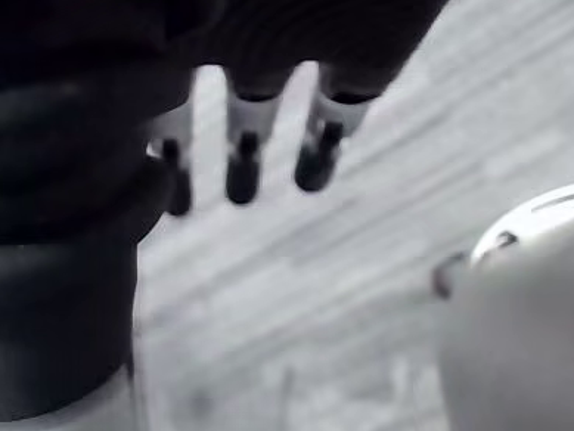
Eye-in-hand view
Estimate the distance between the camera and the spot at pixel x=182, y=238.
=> about 65.2 centimetres
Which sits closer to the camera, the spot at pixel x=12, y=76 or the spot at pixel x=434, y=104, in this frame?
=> the spot at pixel x=12, y=76
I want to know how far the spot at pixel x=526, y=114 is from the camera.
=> about 56.7 centimetres
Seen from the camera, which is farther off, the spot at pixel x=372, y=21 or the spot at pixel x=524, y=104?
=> the spot at pixel x=524, y=104
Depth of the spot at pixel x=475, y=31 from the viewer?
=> about 58.8 centimetres
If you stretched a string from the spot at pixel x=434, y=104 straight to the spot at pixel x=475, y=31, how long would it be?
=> about 9.2 centimetres
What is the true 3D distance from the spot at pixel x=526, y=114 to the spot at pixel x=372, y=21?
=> about 53.4 centimetres
